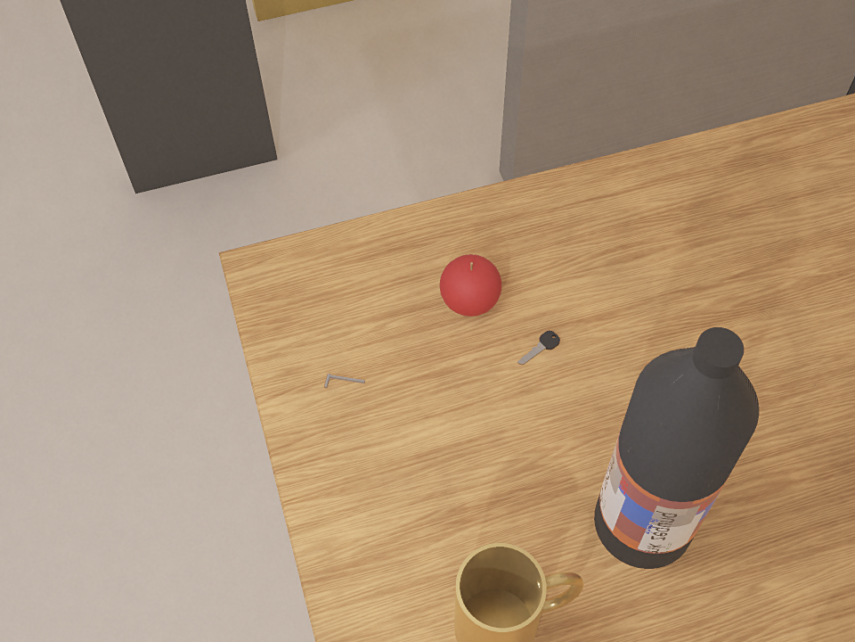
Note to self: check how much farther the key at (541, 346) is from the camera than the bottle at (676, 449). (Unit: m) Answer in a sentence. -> Depth difference is 0.31 m.
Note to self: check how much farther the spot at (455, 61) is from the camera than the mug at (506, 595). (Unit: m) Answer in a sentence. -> Depth difference is 1.61 m.
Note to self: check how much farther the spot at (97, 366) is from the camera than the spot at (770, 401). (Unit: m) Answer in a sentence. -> Depth difference is 1.10 m.
